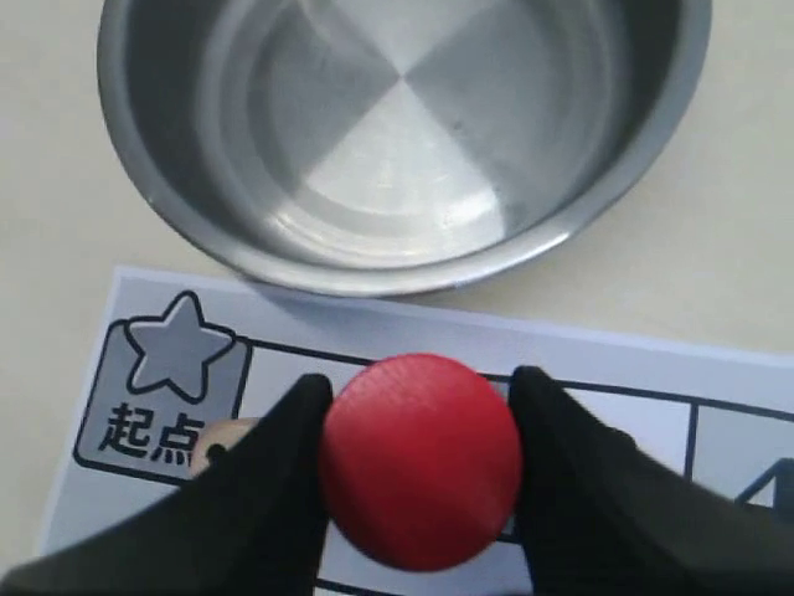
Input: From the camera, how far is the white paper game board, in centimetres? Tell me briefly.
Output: 20.8 cm.
